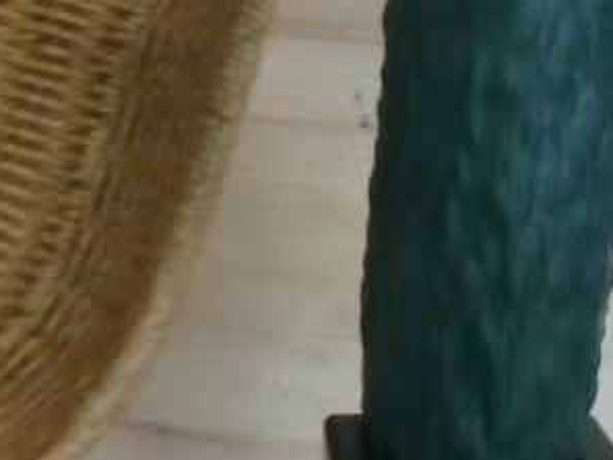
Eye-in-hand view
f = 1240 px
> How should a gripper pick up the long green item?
Close gently across its narrow width near the middle so it stays balanced and isn't bruised.
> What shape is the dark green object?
Long and roughly cylindrical
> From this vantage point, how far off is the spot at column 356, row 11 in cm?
37.0 cm
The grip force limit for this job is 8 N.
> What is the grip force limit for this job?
The grip force limit is 8 N.
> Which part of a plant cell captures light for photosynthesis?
The chloroplast
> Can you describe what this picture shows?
A blurry close-up shows a long dark green object that looks like a cucumber on a pale wooden surface, with part of a woven tan basket on the left.
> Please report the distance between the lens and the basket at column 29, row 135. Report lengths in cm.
36.4 cm
